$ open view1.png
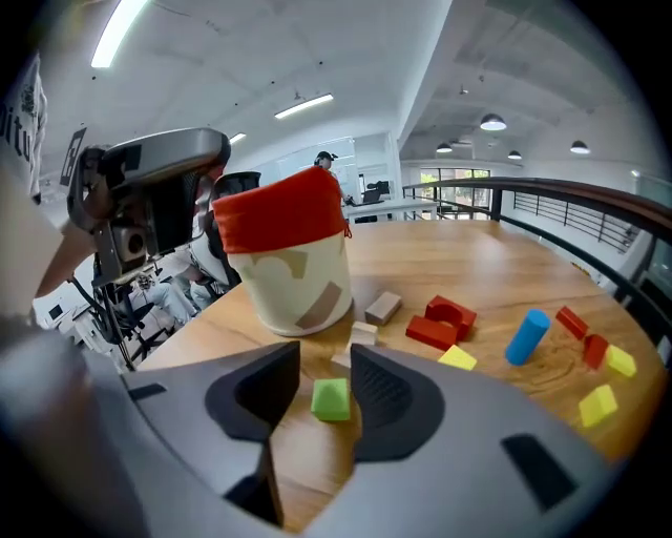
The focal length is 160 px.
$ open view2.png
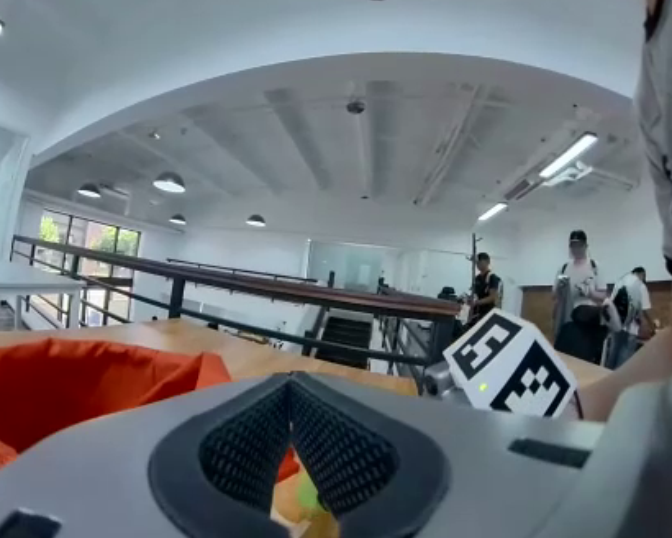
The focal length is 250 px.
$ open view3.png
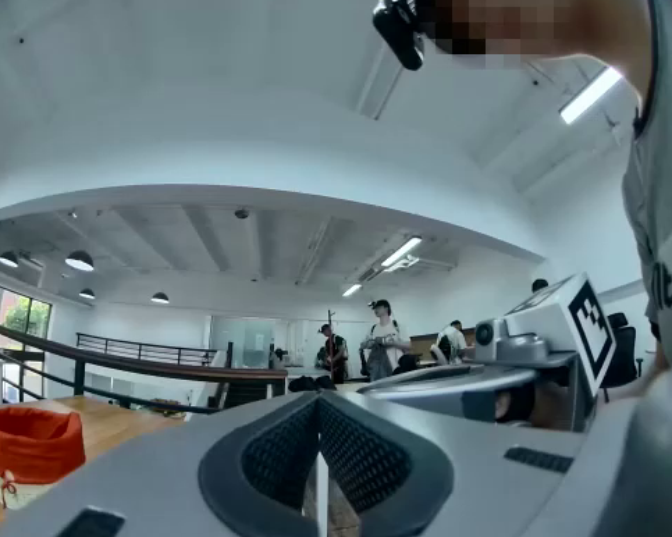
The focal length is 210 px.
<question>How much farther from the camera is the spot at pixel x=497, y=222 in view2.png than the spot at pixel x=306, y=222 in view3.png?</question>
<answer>1.387m</answer>
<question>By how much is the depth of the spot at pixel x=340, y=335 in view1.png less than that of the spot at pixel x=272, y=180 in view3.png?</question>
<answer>1.179m</answer>
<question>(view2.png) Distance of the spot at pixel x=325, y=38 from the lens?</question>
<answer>1.029m</answer>
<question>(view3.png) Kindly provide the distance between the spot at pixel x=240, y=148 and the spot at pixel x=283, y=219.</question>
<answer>2.495m</answer>
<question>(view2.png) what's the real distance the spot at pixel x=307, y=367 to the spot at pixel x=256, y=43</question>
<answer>1.736m</answer>
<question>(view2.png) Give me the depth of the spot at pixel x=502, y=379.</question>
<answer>0.130m</answer>
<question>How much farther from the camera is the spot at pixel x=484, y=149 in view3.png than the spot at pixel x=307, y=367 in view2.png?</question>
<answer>1.581m</answer>
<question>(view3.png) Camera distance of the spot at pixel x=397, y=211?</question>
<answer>1.648m</answer>
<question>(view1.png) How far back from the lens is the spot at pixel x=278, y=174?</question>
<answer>4.055m</answer>
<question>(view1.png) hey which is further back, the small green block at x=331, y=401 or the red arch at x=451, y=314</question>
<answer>the red arch</answer>
